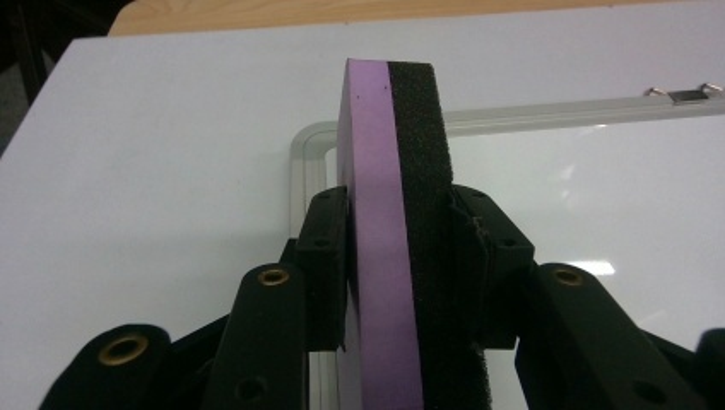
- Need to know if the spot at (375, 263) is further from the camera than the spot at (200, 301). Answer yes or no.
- No
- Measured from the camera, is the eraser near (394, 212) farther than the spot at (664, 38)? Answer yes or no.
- No
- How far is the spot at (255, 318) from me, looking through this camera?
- 2.4 in
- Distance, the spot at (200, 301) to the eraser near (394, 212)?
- 4.4 in
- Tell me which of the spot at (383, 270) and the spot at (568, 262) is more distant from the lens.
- The spot at (568, 262)
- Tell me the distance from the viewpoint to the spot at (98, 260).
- 6.7 in
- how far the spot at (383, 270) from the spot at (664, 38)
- 11.5 in
